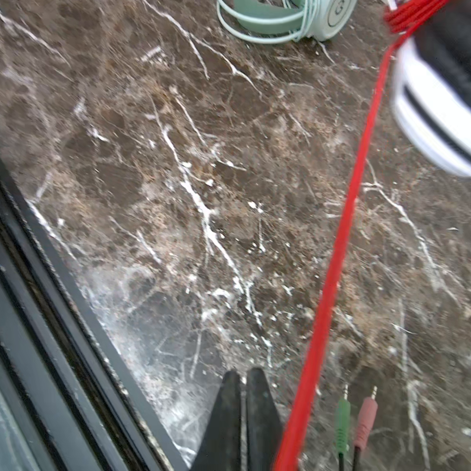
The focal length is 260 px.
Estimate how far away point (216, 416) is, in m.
0.070
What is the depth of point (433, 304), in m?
0.343
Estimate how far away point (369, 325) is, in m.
0.322
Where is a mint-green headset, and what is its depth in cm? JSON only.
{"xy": [305, 18], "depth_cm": 40.0}
